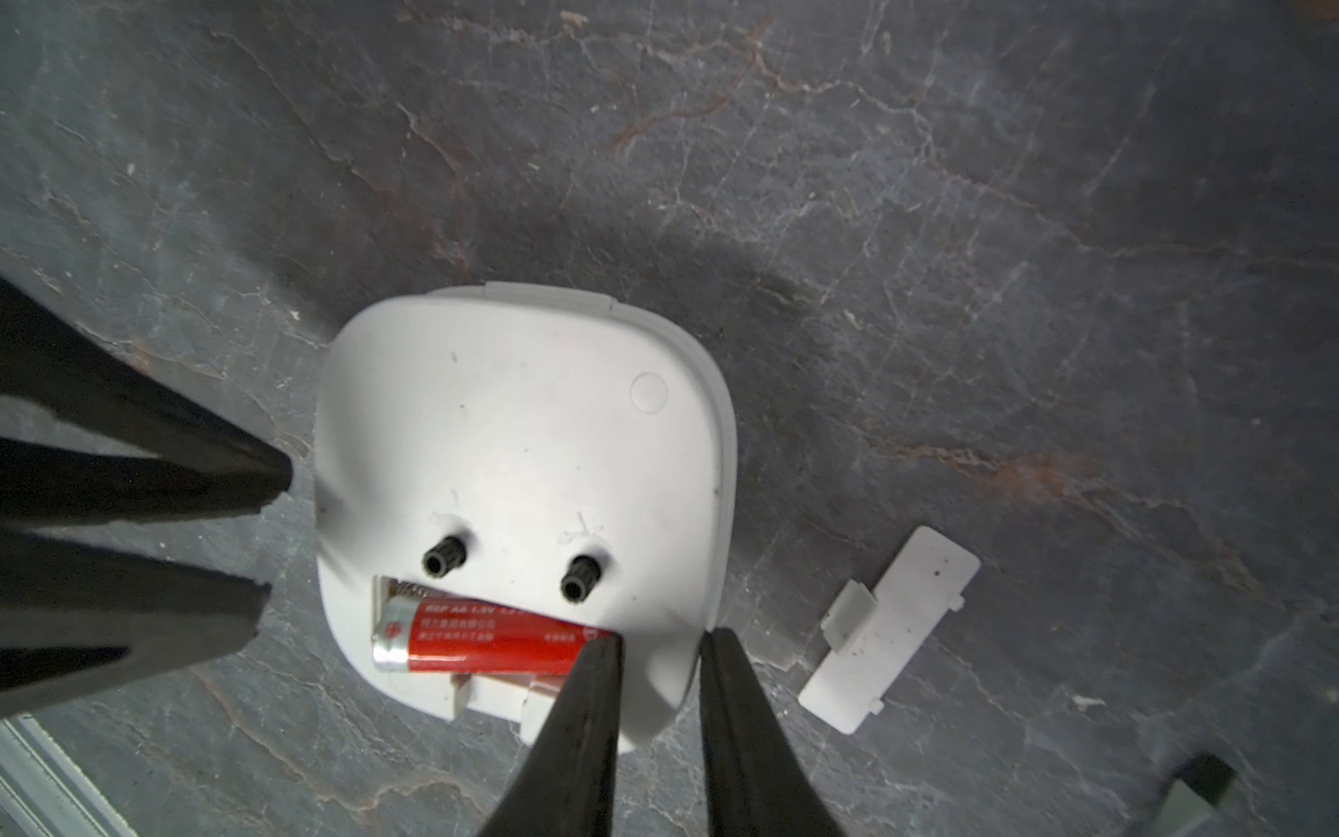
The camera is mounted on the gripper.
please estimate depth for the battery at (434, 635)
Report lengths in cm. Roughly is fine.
10 cm
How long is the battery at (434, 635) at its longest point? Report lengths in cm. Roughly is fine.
5 cm
